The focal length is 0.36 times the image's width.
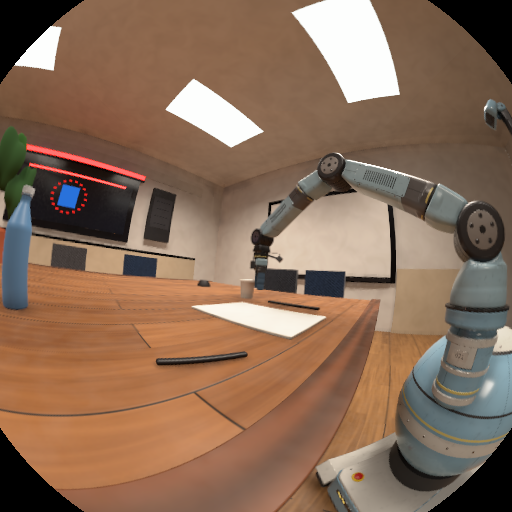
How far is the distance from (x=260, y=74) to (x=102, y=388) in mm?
3140

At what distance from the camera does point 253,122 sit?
2810 mm

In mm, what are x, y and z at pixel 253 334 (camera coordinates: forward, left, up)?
(354, 5, -159)

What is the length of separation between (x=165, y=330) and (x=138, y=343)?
0.277ft

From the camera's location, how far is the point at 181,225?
4.63m

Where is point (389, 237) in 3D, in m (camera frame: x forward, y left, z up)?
(2.622, -2.302, 0.319)

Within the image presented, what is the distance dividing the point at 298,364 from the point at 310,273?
1.96 metres

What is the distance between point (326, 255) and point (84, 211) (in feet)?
16.40

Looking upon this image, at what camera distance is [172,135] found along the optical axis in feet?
10.15

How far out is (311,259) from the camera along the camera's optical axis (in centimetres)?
355.2

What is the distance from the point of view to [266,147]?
11.716 feet

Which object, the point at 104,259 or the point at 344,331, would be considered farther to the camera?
the point at 104,259

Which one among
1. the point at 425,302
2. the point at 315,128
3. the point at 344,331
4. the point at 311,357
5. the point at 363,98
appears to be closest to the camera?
the point at 311,357

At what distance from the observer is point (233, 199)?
5.37 meters

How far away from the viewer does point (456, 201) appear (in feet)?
0.74

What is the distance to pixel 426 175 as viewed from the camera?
2.18m

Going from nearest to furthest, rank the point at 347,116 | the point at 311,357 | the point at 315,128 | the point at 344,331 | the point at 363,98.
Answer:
the point at 311,357, the point at 344,331, the point at 363,98, the point at 347,116, the point at 315,128

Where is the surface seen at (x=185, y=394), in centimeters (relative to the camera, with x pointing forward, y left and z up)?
(13.5, 6.8, -13.3)

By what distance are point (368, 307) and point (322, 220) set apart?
307.0 centimetres

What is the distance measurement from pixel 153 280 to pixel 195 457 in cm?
142.4

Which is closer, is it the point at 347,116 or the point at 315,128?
the point at 347,116

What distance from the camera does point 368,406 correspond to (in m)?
0.81

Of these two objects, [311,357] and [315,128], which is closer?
[311,357]
